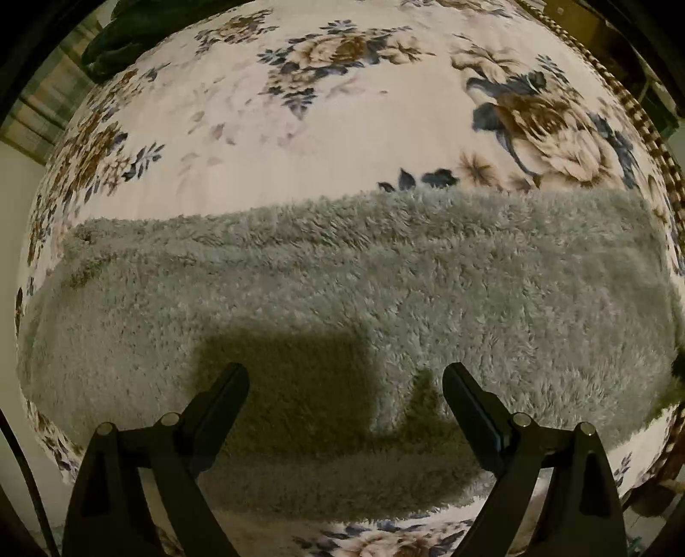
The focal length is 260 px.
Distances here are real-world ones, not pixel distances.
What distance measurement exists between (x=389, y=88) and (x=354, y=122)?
0.06m

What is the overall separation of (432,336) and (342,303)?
2.27 inches

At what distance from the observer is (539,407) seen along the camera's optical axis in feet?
0.41

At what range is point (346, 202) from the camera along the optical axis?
17.3 cm

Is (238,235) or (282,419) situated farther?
(238,235)

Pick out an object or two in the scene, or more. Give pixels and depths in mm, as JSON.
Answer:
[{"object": "floral blanket", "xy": [299, 128], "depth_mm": 204}, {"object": "fluffy grey pants", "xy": [342, 274], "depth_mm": 163}]

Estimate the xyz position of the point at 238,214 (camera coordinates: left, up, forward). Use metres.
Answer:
(0.082, 0.059, 0.188)

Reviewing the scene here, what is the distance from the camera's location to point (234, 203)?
0.645 ft

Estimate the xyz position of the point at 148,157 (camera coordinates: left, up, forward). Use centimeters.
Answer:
(25.0, 17.0, 23.7)

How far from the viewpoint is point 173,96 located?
0.26 metres

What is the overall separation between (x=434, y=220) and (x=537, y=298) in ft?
0.29

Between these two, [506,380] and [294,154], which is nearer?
[506,380]

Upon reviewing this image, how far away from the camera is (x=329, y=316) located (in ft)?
0.52

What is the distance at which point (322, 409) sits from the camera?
0.15 m

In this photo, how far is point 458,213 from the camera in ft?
0.52

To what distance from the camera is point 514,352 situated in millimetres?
135

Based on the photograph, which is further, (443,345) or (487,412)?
(443,345)

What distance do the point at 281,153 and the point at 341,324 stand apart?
0.15 meters
